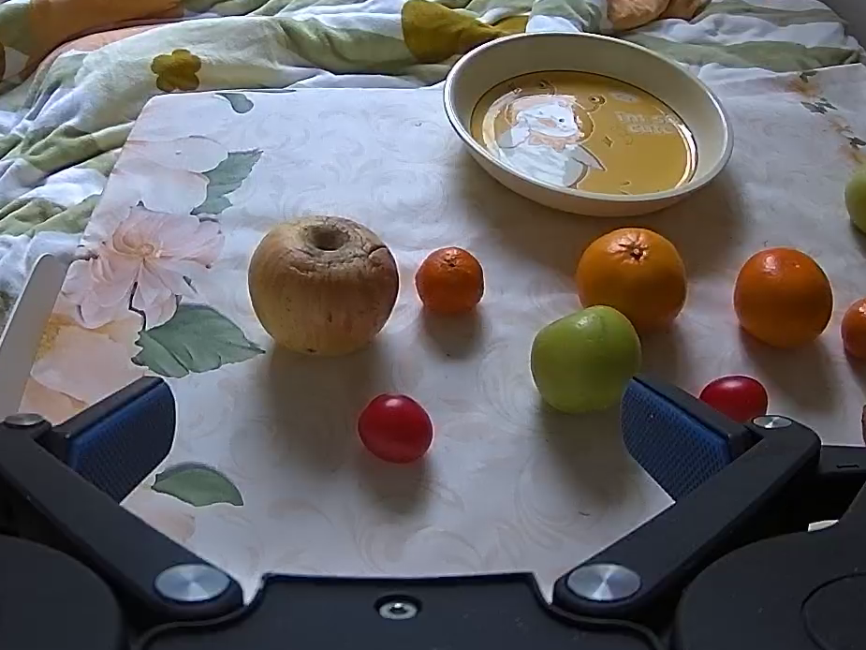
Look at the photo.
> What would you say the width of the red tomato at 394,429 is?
3.3 cm
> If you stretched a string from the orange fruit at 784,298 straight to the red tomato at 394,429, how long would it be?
21.0 cm
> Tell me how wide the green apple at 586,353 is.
5.1 cm
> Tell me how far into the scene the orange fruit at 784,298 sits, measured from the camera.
32.2 cm
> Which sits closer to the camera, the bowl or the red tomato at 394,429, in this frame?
the red tomato
